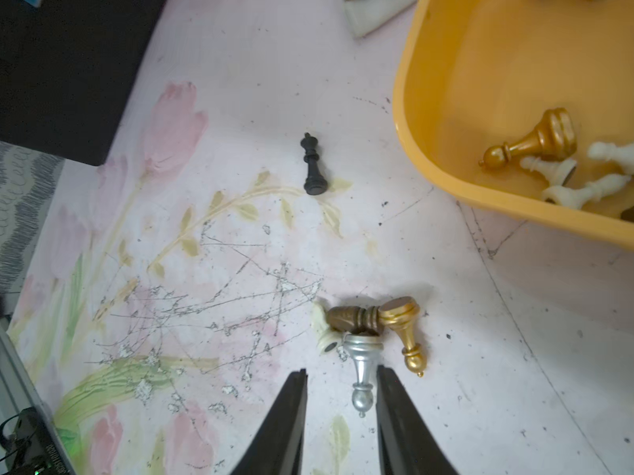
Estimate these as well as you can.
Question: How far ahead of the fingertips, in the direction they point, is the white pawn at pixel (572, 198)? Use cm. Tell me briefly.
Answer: Something like 6.0 centimeters.

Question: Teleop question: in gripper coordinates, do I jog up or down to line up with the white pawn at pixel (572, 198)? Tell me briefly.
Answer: Go up.

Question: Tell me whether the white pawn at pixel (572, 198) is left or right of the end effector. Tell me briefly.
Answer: Right for the white pawn at pixel (572, 198).

